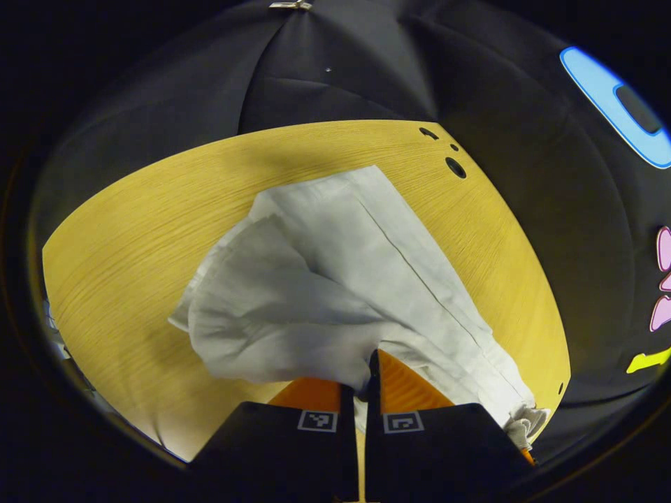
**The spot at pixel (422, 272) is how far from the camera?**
0.216 m

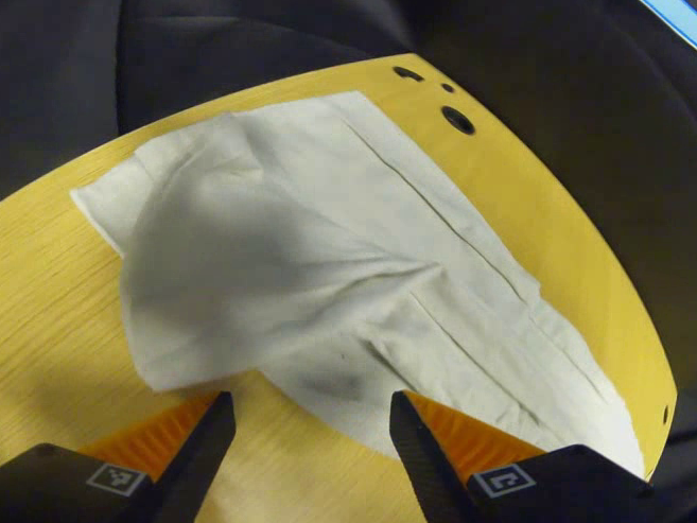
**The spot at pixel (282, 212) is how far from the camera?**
0.192 m

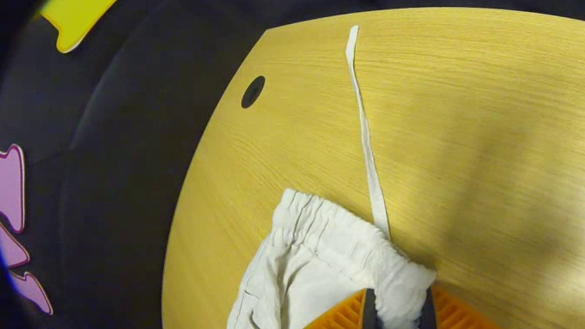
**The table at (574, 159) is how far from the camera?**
0.074 m

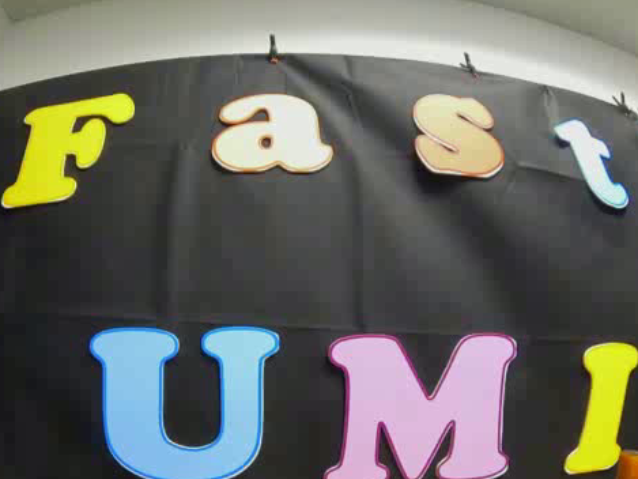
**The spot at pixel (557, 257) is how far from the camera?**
0.863 m

